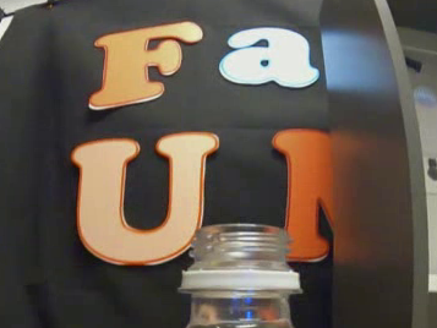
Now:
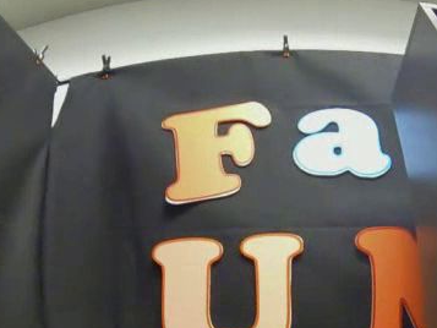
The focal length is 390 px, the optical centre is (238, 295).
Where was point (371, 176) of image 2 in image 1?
[296, 86]
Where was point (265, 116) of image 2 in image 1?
[196, 34]
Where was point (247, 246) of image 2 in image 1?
[163, 145]
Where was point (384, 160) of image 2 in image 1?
[312, 73]
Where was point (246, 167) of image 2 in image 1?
[171, 76]
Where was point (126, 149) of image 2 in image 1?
[59, 68]
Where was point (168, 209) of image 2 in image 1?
[90, 116]
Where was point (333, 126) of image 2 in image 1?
[263, 42]
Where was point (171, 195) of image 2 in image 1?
[95, 101]
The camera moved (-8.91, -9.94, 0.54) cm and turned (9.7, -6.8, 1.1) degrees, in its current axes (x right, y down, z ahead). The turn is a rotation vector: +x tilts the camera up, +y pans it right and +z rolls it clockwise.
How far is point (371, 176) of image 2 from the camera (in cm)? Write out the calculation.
In image 1: (296, 86)
Lens distortion: too large to triangulate
Estimated depth: about 79.9 cm
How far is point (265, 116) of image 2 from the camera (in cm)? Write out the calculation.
In image 1: (196, 34)
Lens distortion: too large to triangulate
Estimated depth: about 87.8 cm
